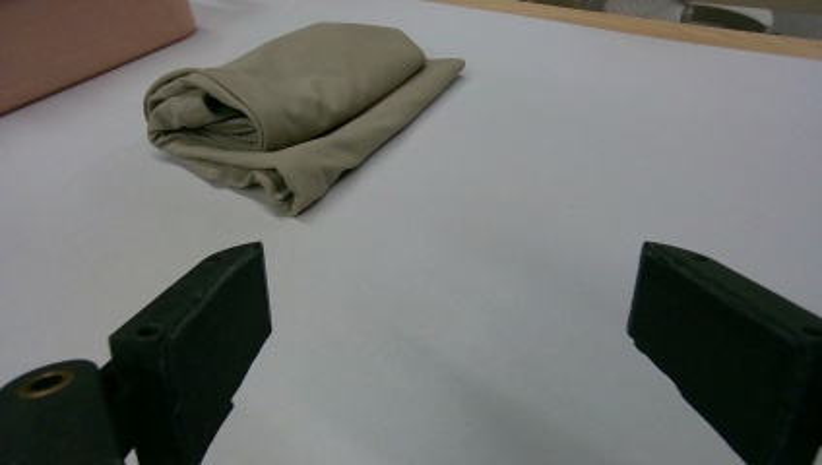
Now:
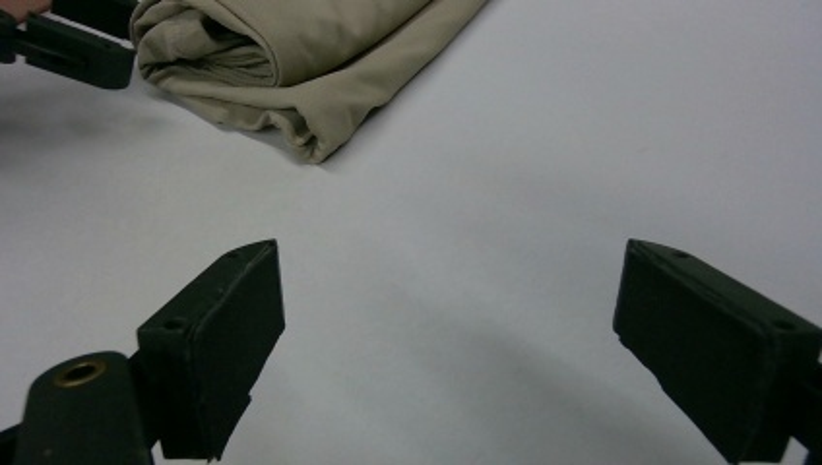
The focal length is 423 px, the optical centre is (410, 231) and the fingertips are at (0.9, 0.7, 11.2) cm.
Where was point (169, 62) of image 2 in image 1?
[174, 130]
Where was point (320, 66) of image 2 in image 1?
[301, 135]
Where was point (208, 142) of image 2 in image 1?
[201, 197]
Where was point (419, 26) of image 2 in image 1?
[388, 104]
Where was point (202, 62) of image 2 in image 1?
[202, 131]
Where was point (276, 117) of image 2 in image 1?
[260, 176]
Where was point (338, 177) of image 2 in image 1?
[312, 227]
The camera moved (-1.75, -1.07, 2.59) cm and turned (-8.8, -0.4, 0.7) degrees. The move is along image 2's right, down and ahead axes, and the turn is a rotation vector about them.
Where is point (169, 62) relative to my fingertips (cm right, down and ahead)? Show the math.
Same point in image 1: (174, 130)
Lens distortion: small
With the camera's turn undone = (174, 130) rotated by (8.8, 0.4, -0.7) degrees = (165, 62)
Parallax in x = 165 − 169 = -4 px, too small to triangulate
Depth ≈ 22.1 cm
Right of the camera = (x − centre x) × depth / focal length = (169 − 410) × 22.1 / 423 = -12.6 cm
Down from the camera = (y − centre y) × depth / focal length = (62 − 231) × 22.1 / 423 = -8.8 cm
Offset = (right, down, depth) − fingertips = (-12.6, -8.8, 22.1) − (0.9, 0.7, 11.2) = (-13.5, -9.5, 10.9) cm
Between the fingers? no
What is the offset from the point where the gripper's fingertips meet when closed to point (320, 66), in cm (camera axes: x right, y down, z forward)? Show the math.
Same point in image 1: (301, 135)
Lens distortion: small
With the camera's turn undone = (301, 135) rotated by (8.8, 0.4, -0.7) degrees = (297, 65)
Parallax in x = 297 − 320 = -23 px
Pixels from centre = 297 − 410 = -113 px
Depth = (focal length × move right − pixels from centre × move ahead) / parallax = (423 × (-1.75) − (-113) × 2.59) / (-23) = (-740.25 − (-292.67)) / (-23) = -447.58 / (-23) = 19.5 cm
Right of the camera = (x − centre x) × depth / focal length = (320 − 410) × 19.5 / 423 = -4.1 cm
Down from the camera = (y − centre y) × depth / focal length = (66 − 231) × 19.5 / 423 = -7.6 cm
Offset = (right, down, depth) − fingertips = (-4.1, -7.6, 19.5) − (0.9, 0.7, 11.2) = (-5.0, -8.3, 8.3) cm
Between the fingers? no
